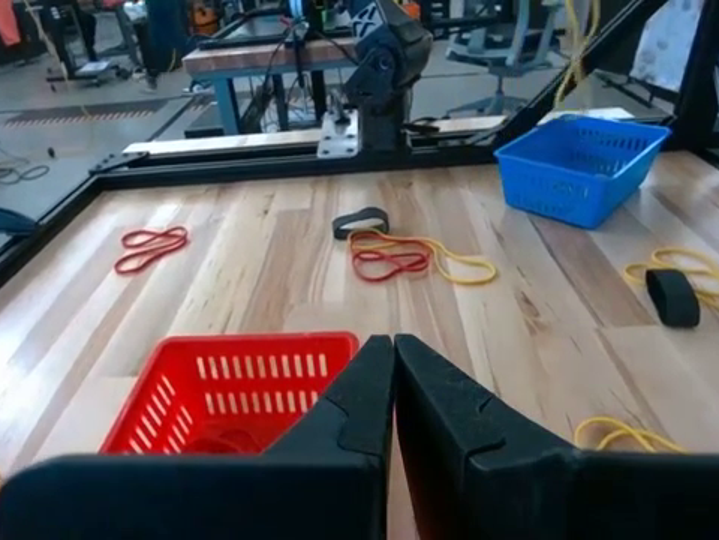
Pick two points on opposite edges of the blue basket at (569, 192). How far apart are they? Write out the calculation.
Real size ≈ 13.7 cm
Edges: (500, 161), (642, 179)
Apparent size = √((642 - 500)² + (179 - 161)²) = 143 px
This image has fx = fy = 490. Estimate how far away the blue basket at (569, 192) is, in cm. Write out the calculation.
Depth = focal length × real size / apparent size = 490 × 13.7 / 143 = 46.9 cm
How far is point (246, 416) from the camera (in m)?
0.29
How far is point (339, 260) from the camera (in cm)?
43.6
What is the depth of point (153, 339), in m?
0.36
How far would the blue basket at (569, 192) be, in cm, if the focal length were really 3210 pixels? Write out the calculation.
Depth = focal length × real size / apparent size = 3210 × 13.7 / 143 = 307.5 cm
